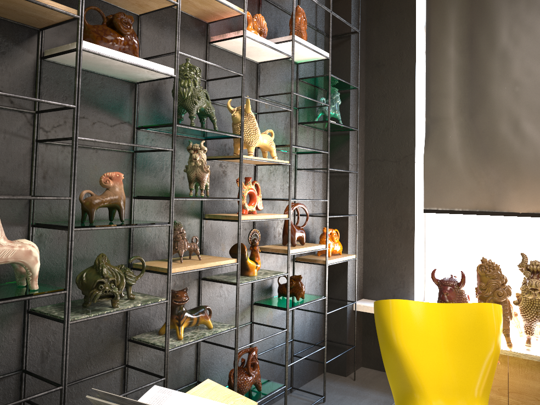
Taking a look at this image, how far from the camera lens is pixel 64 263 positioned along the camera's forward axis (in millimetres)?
2058

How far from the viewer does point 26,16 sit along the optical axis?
1.77 meters

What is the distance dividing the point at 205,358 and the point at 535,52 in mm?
3028

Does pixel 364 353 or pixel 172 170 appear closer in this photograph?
pixel 172 170

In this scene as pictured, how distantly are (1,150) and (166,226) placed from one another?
91 centimetres

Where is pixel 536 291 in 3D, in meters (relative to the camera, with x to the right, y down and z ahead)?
(1.52, 0.51, 2.83)

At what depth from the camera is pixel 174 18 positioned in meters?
2.51

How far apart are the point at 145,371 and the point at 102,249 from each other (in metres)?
0.59

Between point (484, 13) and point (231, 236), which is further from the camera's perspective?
point (484, 13)

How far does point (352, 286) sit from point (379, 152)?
112cm

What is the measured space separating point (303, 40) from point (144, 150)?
142 cm

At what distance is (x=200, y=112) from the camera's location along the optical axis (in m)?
2.46

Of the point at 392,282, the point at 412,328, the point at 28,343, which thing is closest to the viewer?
the point at 28,343

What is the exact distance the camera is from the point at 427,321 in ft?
8.36

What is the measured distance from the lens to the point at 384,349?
8.45 ft

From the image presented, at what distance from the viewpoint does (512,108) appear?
11.4ft

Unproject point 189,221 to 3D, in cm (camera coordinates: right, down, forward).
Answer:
(-44, 11, 267)

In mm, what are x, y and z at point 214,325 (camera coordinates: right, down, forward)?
(-292, 641, 2599)

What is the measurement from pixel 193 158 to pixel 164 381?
1014 millimetres

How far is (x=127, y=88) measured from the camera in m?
2.28

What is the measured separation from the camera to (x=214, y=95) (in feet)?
9.18

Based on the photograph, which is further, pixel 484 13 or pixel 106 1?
pixel 484 13

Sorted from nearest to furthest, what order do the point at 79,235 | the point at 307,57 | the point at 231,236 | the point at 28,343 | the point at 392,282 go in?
1. the point at 28,343
2. the point at 79,235
3. the point at 231,236
4. the point at 307,57
5. the point at 392,282
